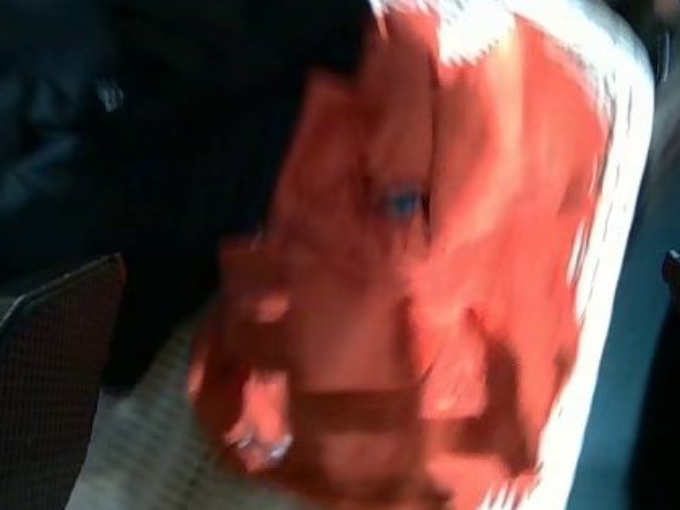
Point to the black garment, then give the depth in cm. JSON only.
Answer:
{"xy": [52, 57], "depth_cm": 21.3}

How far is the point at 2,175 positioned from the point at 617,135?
0.23m

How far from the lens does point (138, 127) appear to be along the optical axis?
0.22 metres

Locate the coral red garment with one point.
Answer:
(426, 301)

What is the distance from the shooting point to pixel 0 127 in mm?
210

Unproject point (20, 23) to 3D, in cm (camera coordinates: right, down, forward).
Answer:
(-11.0, -8.0, 21.1)

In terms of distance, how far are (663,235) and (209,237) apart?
0.587ft

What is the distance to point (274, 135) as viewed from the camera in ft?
0.77

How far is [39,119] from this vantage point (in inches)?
8.34

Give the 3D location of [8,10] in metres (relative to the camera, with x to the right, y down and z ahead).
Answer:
(-0.114, -0.084, 0.210)

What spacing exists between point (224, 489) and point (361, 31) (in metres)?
0.18

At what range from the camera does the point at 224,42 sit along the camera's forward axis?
0.23 m

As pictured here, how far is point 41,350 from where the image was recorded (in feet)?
0.27

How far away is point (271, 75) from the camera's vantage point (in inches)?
9.23

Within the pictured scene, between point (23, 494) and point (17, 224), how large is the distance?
6.19 inches

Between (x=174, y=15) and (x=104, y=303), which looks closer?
(x=104, y=303)

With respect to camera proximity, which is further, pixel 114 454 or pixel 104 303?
pixel 114 454

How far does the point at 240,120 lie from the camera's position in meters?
0.23
